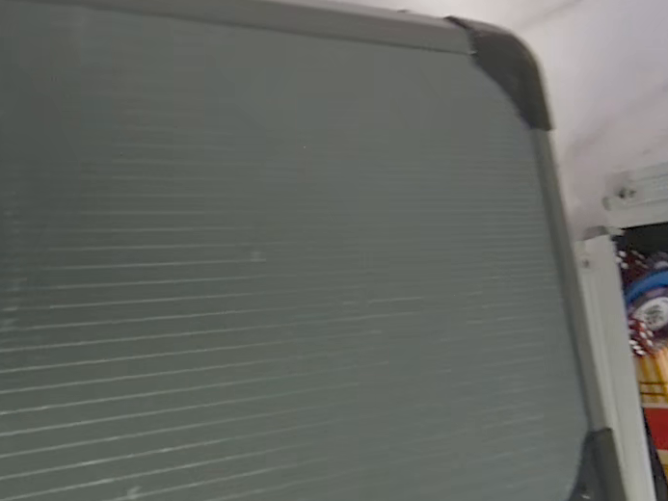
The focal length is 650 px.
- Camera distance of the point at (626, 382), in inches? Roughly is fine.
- 17in.
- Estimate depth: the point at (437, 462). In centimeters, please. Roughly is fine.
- 24cm.
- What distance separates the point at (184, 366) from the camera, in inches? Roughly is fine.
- 7in.
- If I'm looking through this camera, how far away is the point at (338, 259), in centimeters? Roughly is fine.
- 23cm.
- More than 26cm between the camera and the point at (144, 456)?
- No.
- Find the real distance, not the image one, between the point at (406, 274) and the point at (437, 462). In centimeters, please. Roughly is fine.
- 6cm.
